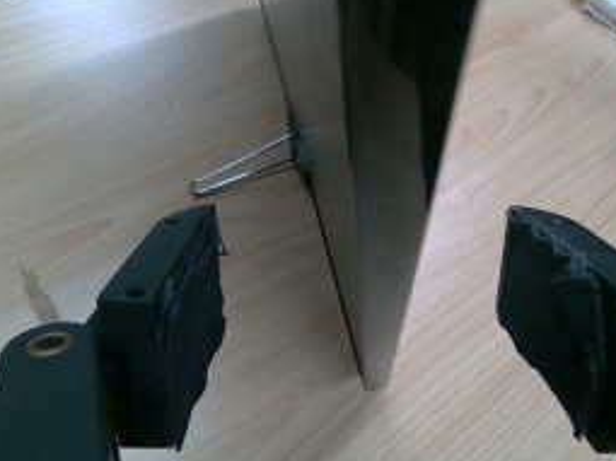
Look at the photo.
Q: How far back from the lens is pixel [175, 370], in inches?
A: Looks like 3.0 inches.
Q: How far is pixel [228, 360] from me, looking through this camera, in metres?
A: About 0.274 metres from the camera.
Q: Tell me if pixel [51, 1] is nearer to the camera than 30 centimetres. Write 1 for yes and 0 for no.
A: 0
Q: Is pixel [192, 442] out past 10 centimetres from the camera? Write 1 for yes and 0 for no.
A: 1
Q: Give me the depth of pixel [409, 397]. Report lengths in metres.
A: It's roughly 0.285 metres from the lens.
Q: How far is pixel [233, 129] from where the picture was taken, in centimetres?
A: The depth is 34.4 centimetres.
